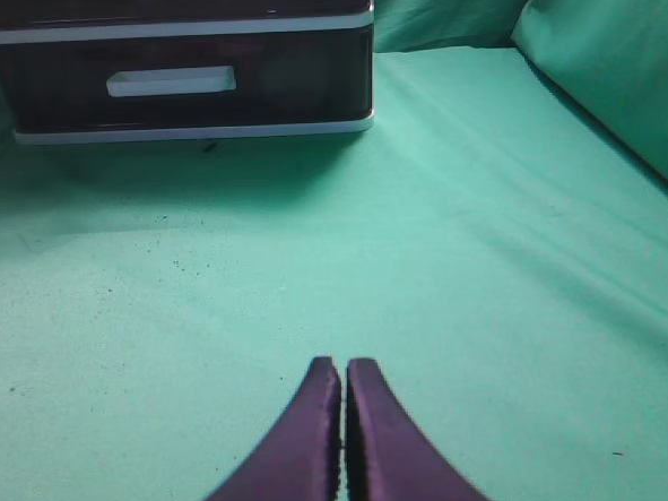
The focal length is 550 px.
1. Next, the distance between point (x=447, y=10) and point (x=257, y=500). [millimeters] Tell me briefly.
Point (x=447, y=10) and point (x=257, y=500) sit about 670 millimeters from each other.
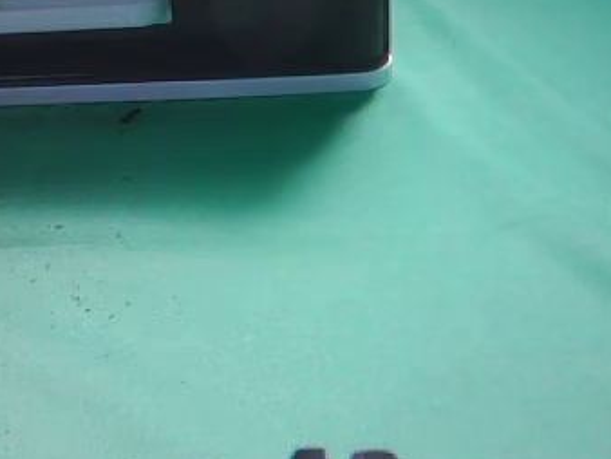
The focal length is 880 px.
2. Next, the distance between point (x=465, y=188) and point (x=452, y=172). [millimeters] Tell me briefly.
Point (x=465, y=188) and point (x=452, y=172) sit about 16 millimeters from each other.
